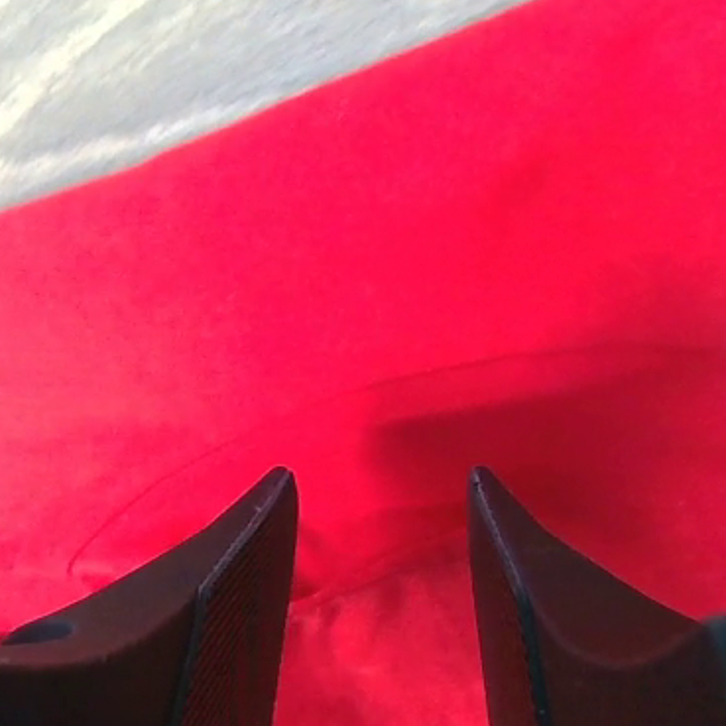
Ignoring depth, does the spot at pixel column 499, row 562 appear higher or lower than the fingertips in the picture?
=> lower
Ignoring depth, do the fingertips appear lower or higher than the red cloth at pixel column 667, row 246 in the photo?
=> lower
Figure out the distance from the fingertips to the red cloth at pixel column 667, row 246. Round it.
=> 7 centimeters
